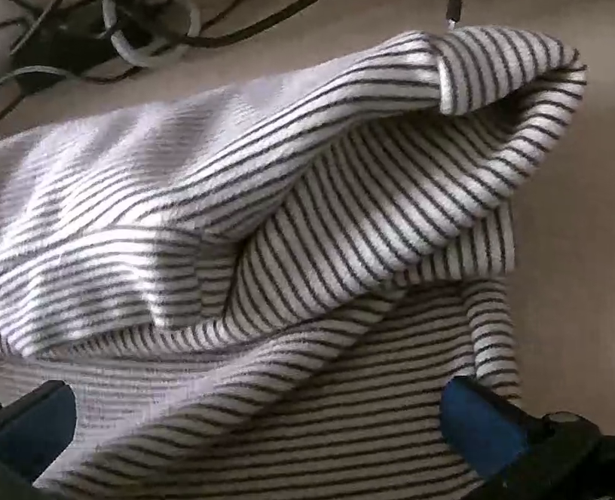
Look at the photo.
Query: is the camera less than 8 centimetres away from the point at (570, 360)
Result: nope
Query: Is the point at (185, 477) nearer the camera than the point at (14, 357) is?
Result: yep
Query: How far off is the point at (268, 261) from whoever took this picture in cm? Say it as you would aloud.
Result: sixteen centimetres
